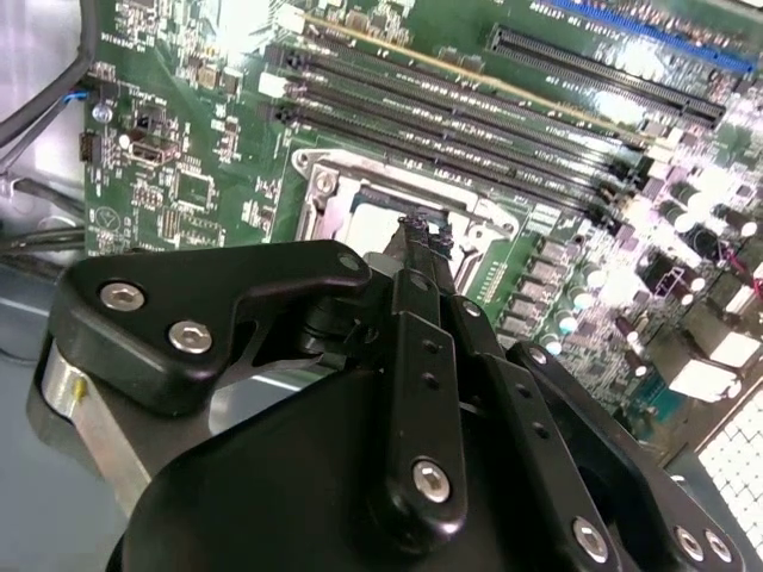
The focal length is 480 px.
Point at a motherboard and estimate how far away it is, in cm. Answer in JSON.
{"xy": [578, 137], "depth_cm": 18.5}
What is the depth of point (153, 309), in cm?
7.3
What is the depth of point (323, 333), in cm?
10.8
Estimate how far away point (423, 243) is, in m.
0.15
